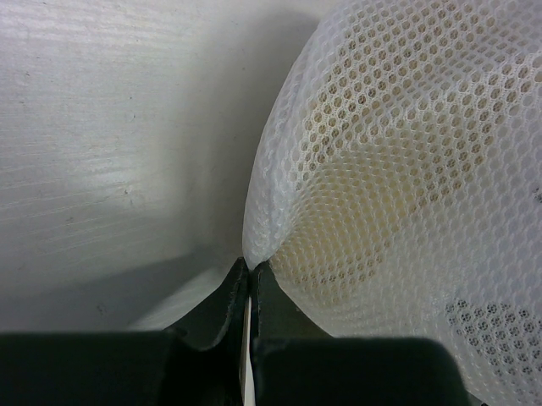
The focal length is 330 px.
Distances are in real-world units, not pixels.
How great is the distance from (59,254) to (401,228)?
0.120 m

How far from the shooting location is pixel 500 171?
112mm

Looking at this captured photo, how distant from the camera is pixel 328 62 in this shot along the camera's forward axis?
0.111 metres

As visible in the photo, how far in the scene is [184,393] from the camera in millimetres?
38

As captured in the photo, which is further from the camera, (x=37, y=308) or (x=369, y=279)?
(x=369, y=279)

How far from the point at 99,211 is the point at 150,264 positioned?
31mm

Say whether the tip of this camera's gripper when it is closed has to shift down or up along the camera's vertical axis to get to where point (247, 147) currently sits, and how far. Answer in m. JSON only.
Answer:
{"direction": "up", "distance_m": 0.051}

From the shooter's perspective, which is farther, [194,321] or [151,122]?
[151,122]

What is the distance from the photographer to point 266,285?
10.5 cm

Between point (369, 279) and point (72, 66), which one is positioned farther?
point (369, 279)

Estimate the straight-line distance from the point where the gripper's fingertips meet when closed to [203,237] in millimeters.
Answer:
27

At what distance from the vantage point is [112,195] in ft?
0.368

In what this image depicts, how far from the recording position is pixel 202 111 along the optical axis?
0.130 m

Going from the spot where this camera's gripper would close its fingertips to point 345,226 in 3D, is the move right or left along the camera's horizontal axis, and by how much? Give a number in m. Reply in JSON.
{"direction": "right", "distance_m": 0.036}

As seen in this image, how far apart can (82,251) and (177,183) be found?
0.041 m

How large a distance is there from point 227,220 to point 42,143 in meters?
0.081

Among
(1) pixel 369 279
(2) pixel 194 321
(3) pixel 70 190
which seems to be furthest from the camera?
(1) pixel 369 279

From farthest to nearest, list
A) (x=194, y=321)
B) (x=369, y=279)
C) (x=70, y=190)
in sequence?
(x=369, y=279) → (x=70, y=190) → (x=194, y=321)

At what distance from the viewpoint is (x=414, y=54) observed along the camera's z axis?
0.111m

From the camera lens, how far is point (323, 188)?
0.127 metres

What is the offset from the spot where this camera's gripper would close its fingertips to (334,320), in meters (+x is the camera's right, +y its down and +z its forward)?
(0.033, 0.024, -0.010)

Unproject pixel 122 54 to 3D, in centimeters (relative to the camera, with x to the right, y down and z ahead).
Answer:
(-4.8, -4.7, 10.2)

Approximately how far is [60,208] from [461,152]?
13.3cm

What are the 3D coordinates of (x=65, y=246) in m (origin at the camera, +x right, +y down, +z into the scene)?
(-0.068, 0.013, 0.105)

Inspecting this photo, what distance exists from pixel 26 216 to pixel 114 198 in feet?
0.084

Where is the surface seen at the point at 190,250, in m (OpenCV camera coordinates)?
(-0.038, 0.020, 0.145)

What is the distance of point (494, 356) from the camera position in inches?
4.86
